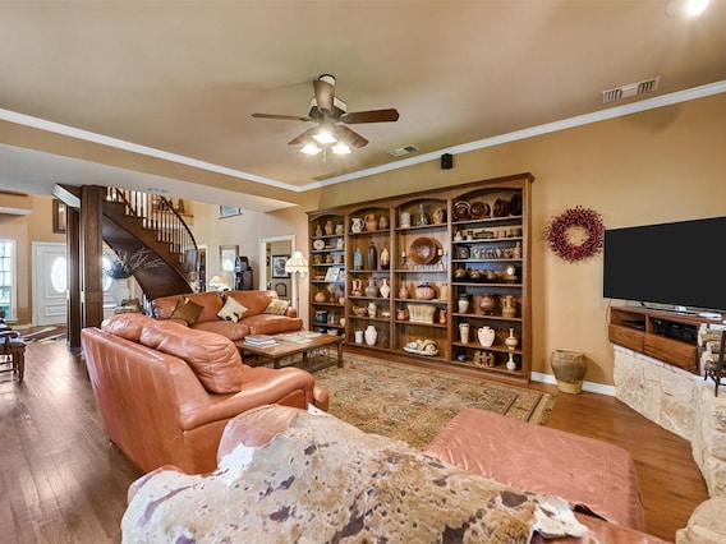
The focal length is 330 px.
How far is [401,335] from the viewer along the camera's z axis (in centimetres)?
508

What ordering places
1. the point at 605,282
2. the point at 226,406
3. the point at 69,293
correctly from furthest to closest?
1. the point at 69,293
2. the point at 605,282
3. the point at 226,406

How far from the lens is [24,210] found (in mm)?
7232

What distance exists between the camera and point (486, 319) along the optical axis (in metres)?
4.38

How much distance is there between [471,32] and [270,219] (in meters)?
5.59

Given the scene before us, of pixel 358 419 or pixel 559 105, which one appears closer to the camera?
pixel 358 419

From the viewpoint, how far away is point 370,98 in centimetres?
324

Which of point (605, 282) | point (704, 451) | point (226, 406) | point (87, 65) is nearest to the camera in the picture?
point (226, 406)

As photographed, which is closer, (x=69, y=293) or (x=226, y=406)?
(x=226, y=406)

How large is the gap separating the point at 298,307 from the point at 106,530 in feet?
16.4

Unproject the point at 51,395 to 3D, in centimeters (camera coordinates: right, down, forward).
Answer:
(-328, 130, 334)

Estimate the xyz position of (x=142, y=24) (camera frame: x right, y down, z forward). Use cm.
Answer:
(-151, -169, 220)

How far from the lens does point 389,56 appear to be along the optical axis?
8.59 feet

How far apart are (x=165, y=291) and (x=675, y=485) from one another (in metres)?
7.57

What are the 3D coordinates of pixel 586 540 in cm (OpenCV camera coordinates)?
(36, 44, 56)

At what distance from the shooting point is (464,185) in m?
4.26

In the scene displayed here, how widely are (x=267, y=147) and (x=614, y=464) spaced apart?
179 inches

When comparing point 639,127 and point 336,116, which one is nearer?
point 336,116

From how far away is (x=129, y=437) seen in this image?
2.07 meters

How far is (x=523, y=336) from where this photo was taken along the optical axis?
3860 mm

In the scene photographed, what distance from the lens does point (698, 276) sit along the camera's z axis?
2.72 meters

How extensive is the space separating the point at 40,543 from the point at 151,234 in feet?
19.2

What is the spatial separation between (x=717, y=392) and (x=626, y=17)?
2463 millimetres
